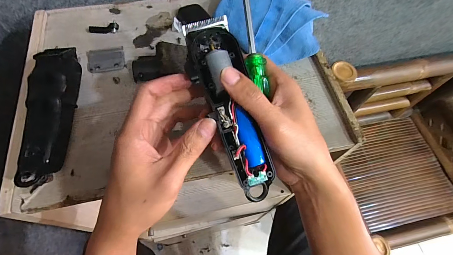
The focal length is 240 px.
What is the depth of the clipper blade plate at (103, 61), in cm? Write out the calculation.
Opposite edges: (87, 63), (124, 58)
Actual size ≈ 5.2 cm
Apparent size = sqrt((124 - 87)^2 + (63 - 58)^2) = 37 px
Depth = focal length * actual size / apparent size = 240 * 5.2 / 37 = 33.7 cm
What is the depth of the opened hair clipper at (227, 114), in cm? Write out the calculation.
Opposite edges: (201, 19), (257, 202)
Actual size ≈ 18.3 cm
Apparent size = sqrt((257 - 201)^2 + (202 - 19)^2) = 191 px
Depth = focal length * actual size / apparent size = 240 * 18.3 / 191 = 23.0 cm
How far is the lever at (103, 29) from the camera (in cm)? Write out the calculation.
Opposite edges: (88, 31), (119, 26)
Actual size ≈ 4.5 cm
Apparent size = sqrt((119 - 88)^2 + (31 - 26)^2) = 31 px
Depth = focal length * actual size / apparent size = 240 * 4.5 / 31 = 34.8 cm
